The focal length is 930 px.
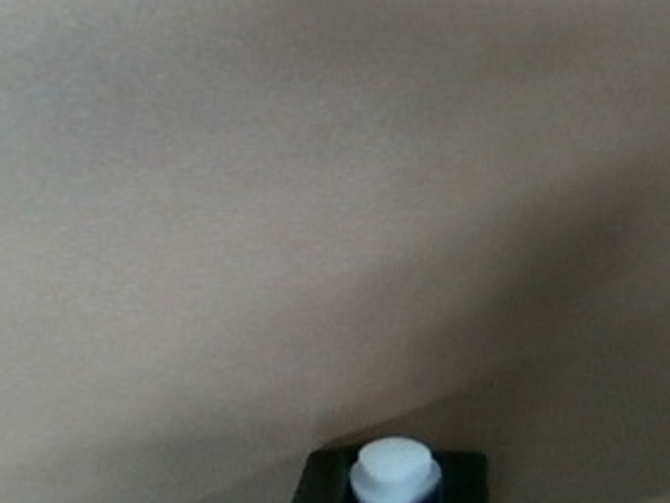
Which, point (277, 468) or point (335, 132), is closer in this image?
point (335, 132)

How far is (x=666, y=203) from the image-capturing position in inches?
5.45

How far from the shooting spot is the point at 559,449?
0.511 feet

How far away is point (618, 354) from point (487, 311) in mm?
23

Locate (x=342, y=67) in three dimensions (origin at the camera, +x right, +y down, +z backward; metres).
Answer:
(0.001, -0.028, -0.138)

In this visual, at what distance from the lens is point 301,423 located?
16.1cm

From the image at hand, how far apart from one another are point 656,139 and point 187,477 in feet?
0.320

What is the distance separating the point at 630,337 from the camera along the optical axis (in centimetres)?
14.7

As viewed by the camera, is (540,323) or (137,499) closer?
(540,323)

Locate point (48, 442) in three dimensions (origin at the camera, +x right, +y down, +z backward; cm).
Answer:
(-4.8, 3.2, -16.9)

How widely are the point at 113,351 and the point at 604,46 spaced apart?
0.094 metres

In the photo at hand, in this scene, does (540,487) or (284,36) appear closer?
(284,36)

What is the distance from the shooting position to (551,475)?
158 mm

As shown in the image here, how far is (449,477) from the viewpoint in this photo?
15.3 cm

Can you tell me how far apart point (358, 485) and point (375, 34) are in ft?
0.234

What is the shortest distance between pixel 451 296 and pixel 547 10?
4.8 cm

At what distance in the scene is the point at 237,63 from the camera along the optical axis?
14.0 centimetres

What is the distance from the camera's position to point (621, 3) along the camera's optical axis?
12.9 centimetres

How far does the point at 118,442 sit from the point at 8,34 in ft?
0.230

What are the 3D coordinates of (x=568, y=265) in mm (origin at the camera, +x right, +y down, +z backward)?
(37, 2, -144)

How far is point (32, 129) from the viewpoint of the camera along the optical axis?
0.149 m
